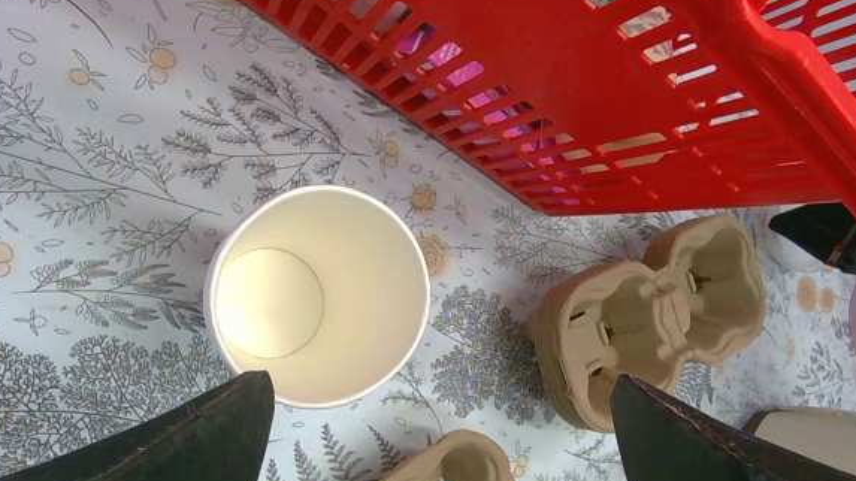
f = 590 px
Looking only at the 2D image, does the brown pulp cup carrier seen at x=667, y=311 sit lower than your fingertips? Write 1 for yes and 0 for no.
0

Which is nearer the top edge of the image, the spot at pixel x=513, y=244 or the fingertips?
the spot at pixel x=513, y=244

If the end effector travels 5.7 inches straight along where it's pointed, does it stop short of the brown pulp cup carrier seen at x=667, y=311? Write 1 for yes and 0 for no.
1

